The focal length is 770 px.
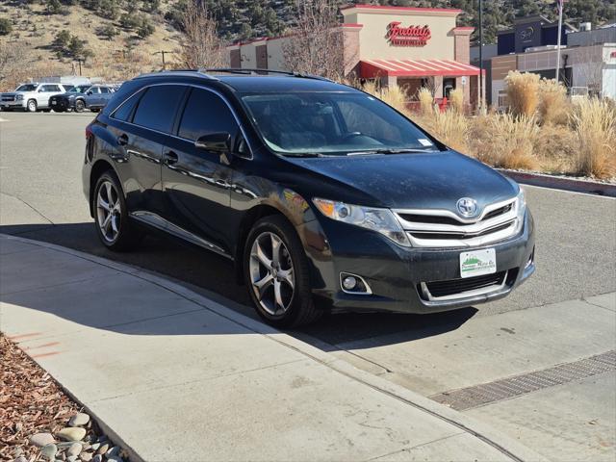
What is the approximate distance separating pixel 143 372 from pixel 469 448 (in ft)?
6.47

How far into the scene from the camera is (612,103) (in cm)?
1592

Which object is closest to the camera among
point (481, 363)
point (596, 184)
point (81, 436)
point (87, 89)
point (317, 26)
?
point (81, 436)

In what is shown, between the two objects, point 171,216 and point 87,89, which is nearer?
point 171,216

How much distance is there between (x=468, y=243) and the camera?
525cm

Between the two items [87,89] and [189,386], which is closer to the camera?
[189,386]

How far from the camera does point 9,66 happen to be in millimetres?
73750

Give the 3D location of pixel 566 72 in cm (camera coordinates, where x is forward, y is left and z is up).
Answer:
(6028, -2020, 1237)

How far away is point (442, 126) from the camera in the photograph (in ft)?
52.6

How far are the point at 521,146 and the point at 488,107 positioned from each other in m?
13.9

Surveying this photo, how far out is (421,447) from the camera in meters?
3.65

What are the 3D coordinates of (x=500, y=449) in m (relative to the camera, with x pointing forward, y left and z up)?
(3.68, -0.92, -1.04)

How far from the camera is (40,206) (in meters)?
10.8

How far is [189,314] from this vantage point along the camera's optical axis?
566 centimetres

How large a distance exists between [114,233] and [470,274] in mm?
4083

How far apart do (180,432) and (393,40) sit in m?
47.0

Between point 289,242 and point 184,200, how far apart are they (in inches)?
63.1

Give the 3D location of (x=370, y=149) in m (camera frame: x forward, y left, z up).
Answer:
(6.20, -0.50, 0.65)

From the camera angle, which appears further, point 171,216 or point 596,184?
point 596,184

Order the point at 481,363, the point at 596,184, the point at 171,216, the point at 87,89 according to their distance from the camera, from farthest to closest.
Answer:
the point at 87,89
the point at 596,184
the point at 171,216
the point at 481,363

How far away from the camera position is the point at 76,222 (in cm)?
970

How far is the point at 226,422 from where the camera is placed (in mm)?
3893

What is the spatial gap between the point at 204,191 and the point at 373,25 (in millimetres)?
43254
